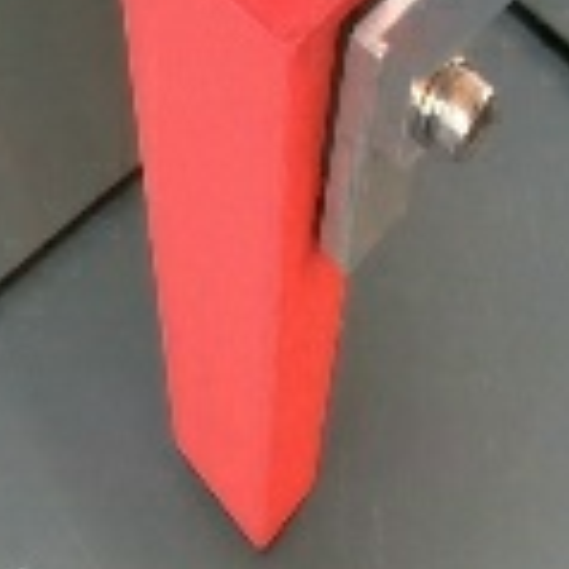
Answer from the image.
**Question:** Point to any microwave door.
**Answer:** I can't find the microwave door in this picture.

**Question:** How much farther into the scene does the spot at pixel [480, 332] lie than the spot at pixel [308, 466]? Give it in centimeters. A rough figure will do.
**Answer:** 5 centimeters

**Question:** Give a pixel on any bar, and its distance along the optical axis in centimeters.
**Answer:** [236, 193], 14 centimeters

